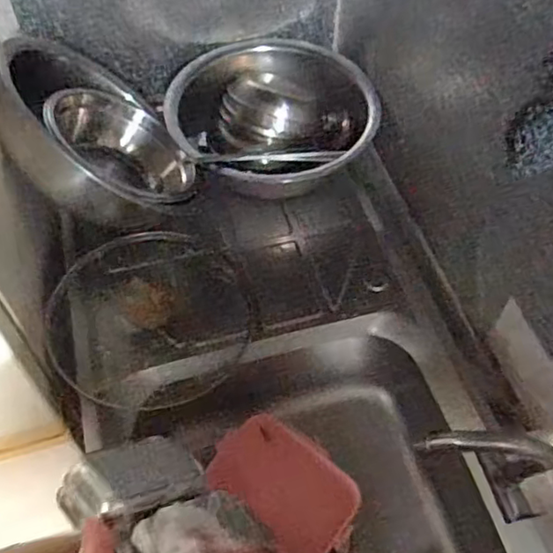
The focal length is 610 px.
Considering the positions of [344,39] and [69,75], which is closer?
[69,75]

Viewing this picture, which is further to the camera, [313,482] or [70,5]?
[70,5]

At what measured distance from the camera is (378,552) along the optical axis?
0.838 m

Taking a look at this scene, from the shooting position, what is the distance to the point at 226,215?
98.3 cm

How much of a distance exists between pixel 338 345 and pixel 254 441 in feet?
0.614

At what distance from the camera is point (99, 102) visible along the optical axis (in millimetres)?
952

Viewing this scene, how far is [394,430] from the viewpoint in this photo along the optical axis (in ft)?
3.068

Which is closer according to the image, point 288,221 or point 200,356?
point 200,356

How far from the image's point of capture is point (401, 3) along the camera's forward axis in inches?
34.58

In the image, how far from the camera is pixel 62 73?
3.150 feet

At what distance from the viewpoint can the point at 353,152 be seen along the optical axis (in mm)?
978

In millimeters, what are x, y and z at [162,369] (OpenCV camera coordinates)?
(-157, 128, 841)

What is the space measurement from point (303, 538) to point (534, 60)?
25.98 inches

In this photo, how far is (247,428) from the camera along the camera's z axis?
2.973 ft

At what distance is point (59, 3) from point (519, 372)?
859 mm

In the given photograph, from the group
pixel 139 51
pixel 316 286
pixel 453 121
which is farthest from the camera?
pixel 139 51

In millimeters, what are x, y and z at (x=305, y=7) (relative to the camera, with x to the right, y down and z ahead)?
(51, -484, 1106)

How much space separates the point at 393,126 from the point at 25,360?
2.184ft

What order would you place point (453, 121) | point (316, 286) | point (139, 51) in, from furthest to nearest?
point (139, 51) > point (316, 286) > point (453, 121)

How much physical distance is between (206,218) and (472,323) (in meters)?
0.431

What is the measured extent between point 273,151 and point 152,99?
25.3 cm

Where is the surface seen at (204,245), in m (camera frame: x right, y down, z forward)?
(-0.109, -0.048, 0.933)

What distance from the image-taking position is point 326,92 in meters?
1.046
